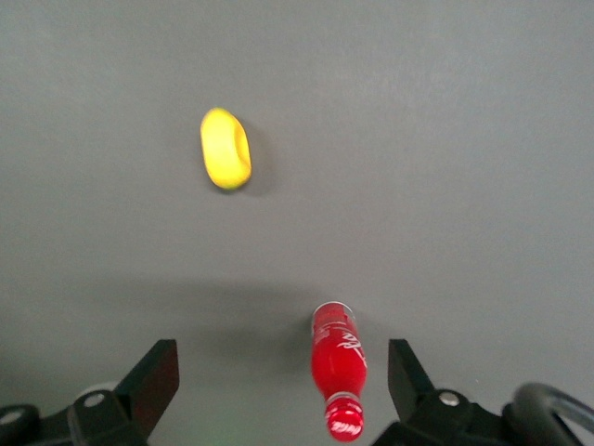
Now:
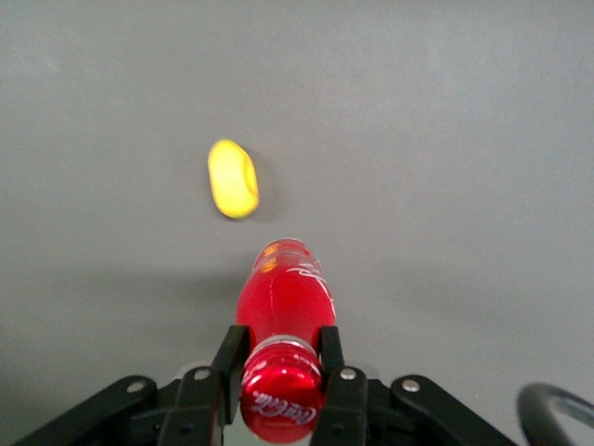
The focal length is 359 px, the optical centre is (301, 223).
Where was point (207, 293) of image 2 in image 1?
[198, 267]
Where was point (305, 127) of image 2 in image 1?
[300, 97]
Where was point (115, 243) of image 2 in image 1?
[106, 215]
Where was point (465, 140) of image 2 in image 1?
[465, 112]
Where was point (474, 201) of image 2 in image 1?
[475, 176]
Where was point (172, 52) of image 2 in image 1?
[166, 20]
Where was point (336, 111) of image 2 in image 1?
[332, 80]
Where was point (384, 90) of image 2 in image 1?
[382, 60]
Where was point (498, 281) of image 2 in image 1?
[500, 260]
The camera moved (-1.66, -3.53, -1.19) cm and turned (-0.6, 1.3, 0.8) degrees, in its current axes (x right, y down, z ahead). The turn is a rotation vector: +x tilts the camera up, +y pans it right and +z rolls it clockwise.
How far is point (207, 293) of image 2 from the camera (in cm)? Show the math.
Match in image 1: (198, 267)
Lens distortion: small
Corrected for the turn = (198, 267) rotated by (0.6, -1.3, -0.8) degrees = (190, 265)
Disparity in y = 265 − 293 = -28 px
Pixels from centre = 265 − 223 = 42 px
Depth = (focal length × move down − pixels from centre × move ahead) / disparity = (359 × (-3.53) − 42 × (-1.19)) / (-28) = (-1267.27 − (-49.98)) / (-28) = -1217.29 / (-28) = 43.5 cm
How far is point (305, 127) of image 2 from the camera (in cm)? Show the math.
Match in image 1: (300, 97)
Lens distortion: small
Corrected for the turn = (300, 97) rotated by (0.6, -1.3, -0.8) degrees = (290, 93)
Disparity in y = 93 − 127 = -34 px
Pixels from centre = 93 − 223 = -130 px
Depth = (focal length × move down − pixels from centre × move ahead) / disparity = (359 × (-3.53) − (-130) × (-1.19)) / (-34) = (-1267.27 − 154.7) / (-34) = -1421.97 / (-34) = 41.8 cm
